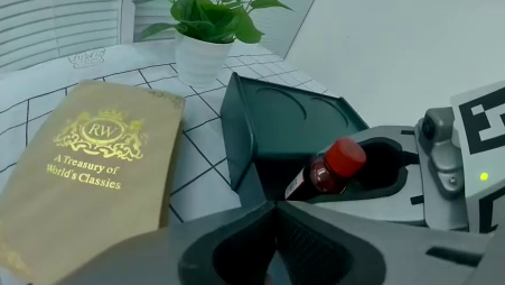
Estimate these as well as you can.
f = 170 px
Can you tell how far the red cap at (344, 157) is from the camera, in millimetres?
It's about 127 mm away.
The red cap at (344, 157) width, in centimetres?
Roughly 2.9 cm.
